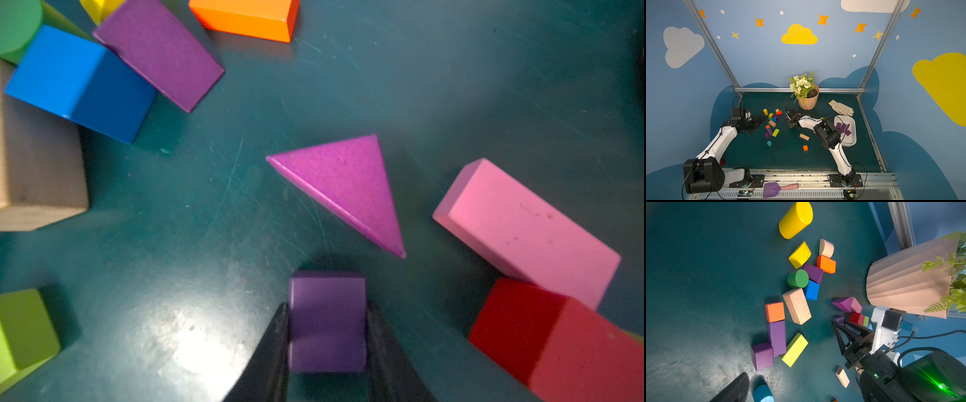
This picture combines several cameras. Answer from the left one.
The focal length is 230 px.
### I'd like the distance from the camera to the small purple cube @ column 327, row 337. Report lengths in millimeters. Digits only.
83

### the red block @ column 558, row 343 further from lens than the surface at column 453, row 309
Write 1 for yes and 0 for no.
0

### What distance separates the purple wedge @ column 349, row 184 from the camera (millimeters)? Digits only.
77

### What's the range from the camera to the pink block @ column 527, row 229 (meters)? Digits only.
0.088

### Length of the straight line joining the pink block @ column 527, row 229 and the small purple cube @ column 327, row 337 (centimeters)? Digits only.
8.6

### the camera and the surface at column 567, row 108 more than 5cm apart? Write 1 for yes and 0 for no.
1

